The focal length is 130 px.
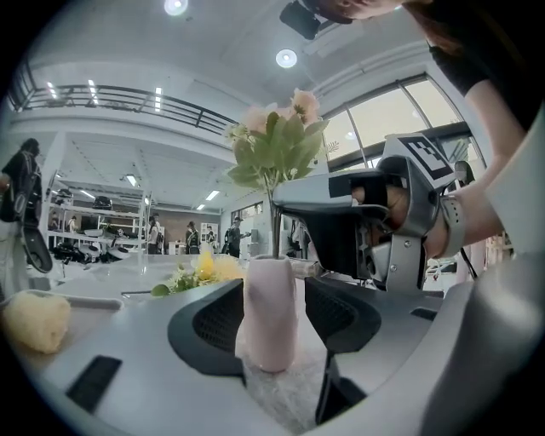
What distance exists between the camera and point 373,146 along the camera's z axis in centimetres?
211.2

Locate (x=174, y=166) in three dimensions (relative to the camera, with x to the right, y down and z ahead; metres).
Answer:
(-2.322, -1.217, 2.492)

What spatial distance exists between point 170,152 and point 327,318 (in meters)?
2.873

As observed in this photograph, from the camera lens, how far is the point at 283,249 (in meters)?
3.022

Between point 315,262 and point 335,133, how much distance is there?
3266 mm

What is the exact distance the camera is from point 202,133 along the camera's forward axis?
188.4 centimetres

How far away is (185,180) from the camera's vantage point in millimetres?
3265

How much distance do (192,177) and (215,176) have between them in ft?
2.376

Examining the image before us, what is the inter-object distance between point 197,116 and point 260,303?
10.953 ft

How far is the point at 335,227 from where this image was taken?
0.123 metres

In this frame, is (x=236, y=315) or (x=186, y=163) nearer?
(x=236, y=315)

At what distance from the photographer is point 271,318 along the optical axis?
96 millimetres

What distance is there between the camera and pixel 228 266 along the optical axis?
23.6 centimetres

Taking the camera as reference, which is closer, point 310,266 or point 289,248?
point 310,266

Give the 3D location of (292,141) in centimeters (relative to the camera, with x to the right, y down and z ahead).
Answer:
(2.1, -8.1, 12.5)

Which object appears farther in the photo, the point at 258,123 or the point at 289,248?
the point at 289,248

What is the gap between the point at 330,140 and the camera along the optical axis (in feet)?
9.747

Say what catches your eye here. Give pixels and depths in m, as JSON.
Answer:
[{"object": "vase", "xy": [272, 314], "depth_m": 0.096}]
